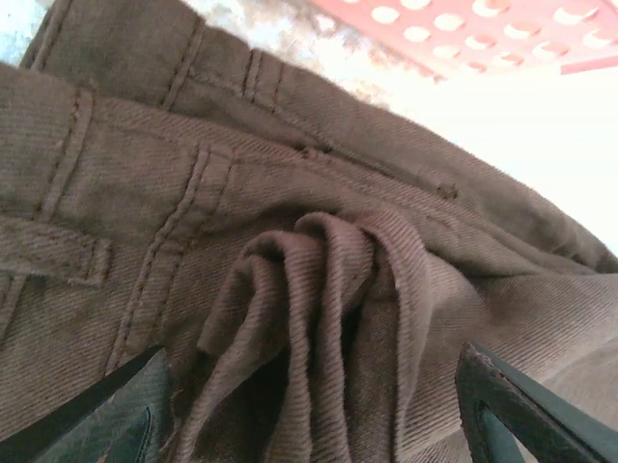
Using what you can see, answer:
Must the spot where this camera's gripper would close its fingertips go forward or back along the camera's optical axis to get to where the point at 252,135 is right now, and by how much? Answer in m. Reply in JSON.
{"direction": "forward", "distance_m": 0.022}

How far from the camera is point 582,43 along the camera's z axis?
0.112 metres

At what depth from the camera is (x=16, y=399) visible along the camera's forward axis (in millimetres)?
92

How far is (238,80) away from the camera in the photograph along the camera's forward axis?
0.114 m

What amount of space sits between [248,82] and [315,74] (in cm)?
2.4

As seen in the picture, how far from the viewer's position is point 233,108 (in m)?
0.115

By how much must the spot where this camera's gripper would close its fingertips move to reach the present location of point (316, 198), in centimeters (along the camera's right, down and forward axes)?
(0.1, -4.4, 2.3)

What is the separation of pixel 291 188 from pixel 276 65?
0.040 m

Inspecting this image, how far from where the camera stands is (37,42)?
0.093m

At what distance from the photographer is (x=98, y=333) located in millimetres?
101

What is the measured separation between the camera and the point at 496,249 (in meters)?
0.167

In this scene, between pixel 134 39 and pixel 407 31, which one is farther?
pixel 407 31

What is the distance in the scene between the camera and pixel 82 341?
0.100m

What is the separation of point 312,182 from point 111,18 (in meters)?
0.068

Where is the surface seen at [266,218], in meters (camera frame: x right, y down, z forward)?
(-0.013, -0.005, 0.118)

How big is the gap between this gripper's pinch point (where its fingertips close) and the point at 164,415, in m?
0.038

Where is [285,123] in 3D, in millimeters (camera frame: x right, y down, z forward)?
(-7, -36, 122)

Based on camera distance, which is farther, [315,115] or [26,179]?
[315,115]

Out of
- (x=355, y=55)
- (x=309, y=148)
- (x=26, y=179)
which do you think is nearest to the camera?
(x=26, y=179)

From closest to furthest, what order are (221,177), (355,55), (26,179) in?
(26,179) < (221,177) < (355,55)

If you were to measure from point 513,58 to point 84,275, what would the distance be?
154mm

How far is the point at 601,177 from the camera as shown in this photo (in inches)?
9.54

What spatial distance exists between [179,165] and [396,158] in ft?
0.283

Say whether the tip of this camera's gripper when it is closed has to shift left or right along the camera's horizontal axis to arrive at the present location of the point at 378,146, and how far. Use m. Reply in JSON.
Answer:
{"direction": "right", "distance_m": 0.025}

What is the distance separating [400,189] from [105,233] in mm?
103

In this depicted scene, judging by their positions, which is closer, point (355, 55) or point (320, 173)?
point (320, 173)

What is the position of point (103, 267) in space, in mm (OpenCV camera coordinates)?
(-54, 9, 100)
